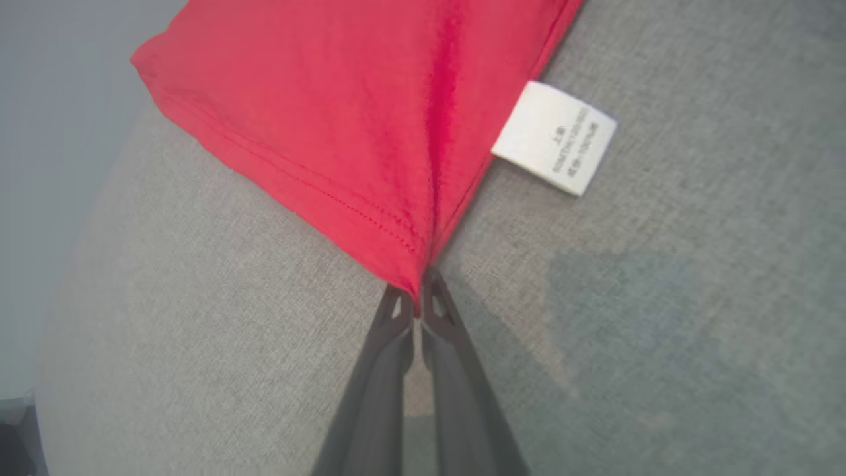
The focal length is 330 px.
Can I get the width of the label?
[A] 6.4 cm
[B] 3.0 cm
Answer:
B
